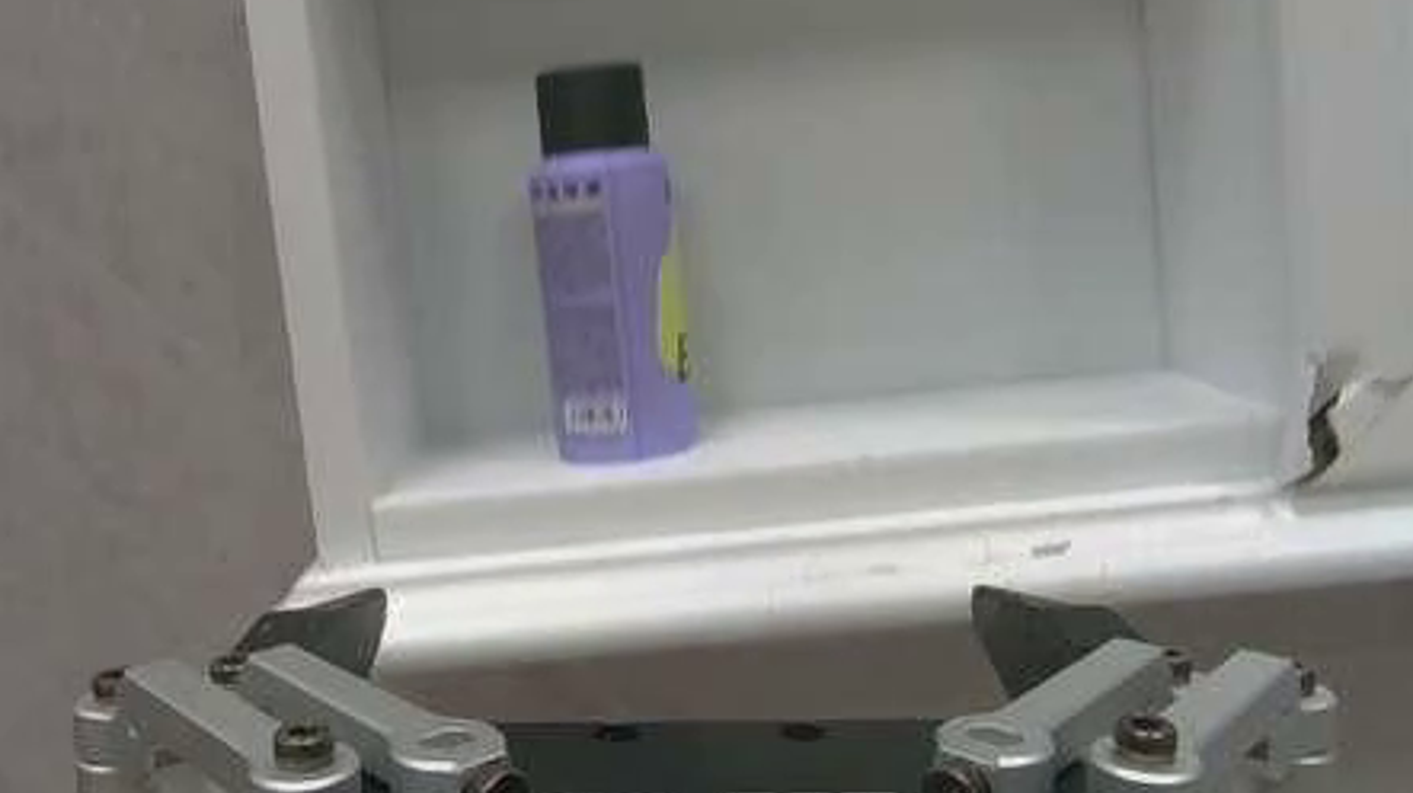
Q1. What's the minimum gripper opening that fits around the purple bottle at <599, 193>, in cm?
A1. 4 cm

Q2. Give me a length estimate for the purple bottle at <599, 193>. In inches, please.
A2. 5 in

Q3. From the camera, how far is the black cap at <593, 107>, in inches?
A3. 15 in

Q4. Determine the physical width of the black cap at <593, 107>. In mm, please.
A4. 33 mm

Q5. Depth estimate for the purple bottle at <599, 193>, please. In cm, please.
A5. 38 cm

